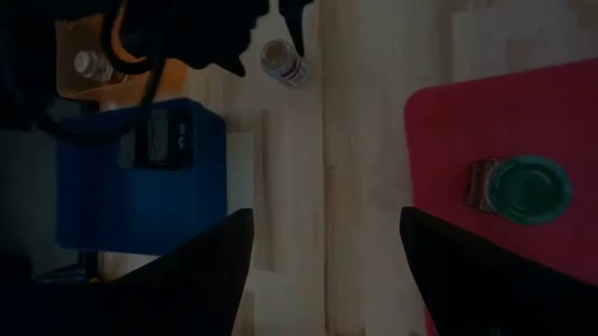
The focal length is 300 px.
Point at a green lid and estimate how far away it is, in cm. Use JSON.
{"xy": [530, 182], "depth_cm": 19.5}
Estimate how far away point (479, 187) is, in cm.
23.9
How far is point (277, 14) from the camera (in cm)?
38.2
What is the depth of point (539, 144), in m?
0.28
